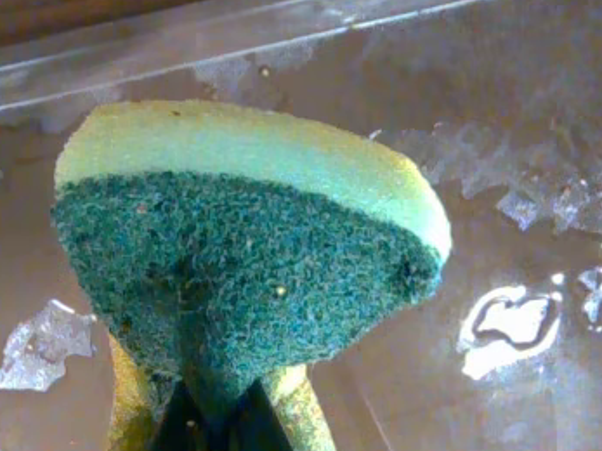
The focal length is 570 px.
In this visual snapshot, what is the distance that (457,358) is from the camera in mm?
205

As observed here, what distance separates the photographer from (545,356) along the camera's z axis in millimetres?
213

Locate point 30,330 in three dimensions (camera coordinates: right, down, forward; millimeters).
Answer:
(-83, 32, 165)

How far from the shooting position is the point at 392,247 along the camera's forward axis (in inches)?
3.34

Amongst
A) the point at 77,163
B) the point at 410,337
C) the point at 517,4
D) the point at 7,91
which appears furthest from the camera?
the point at 410,337

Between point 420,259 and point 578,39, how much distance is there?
0.385 feet

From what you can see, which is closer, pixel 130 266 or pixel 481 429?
pixel 130 266

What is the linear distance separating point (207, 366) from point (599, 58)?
0.15m

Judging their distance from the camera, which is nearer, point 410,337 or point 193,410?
point 193,410

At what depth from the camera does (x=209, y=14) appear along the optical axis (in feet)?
0.46

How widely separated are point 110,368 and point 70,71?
0.308 feet

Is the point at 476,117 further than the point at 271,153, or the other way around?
the point at 476,117

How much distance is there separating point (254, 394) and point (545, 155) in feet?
0.44

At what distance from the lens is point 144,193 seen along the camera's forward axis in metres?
0.07

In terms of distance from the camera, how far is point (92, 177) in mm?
74

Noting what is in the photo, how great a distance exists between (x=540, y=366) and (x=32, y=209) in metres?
0.18

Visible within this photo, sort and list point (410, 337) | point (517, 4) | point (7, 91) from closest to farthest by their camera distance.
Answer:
point (7, 91) < point (517, 4) < point (410, 337)

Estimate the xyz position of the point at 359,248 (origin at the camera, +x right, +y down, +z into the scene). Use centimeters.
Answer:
(0.8, 0.3, 8.3)

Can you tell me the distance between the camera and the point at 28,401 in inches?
6.83

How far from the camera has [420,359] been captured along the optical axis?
20.2cm

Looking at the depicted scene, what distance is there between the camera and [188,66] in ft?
0.48

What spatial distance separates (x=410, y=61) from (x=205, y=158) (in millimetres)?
101

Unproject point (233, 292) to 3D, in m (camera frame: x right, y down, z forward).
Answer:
(-0.010, 0.010, 0.080)
